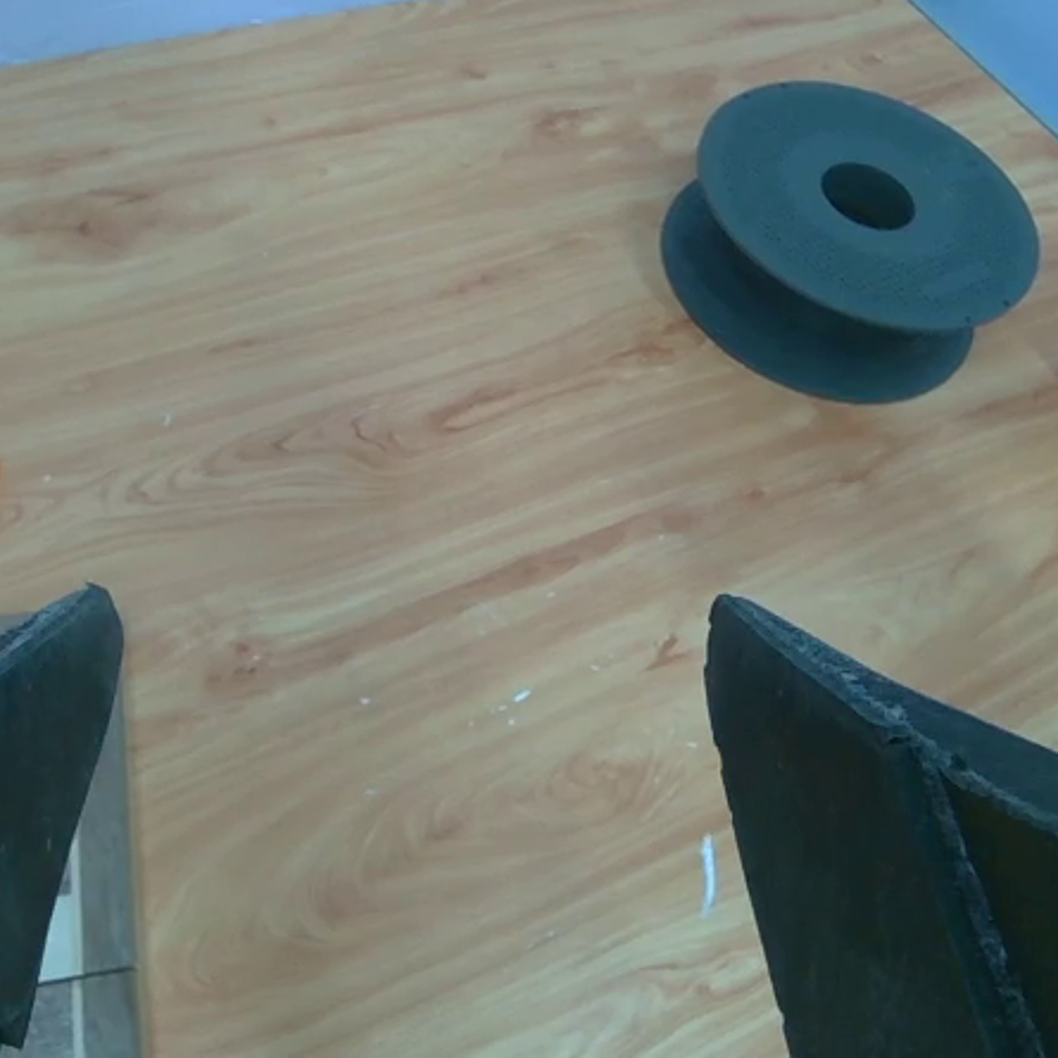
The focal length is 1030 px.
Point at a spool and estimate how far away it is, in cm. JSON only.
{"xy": [849, 227], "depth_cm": 55.8}
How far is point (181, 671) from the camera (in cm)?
44.3
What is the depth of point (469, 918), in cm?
40.5
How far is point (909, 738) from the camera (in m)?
0.094
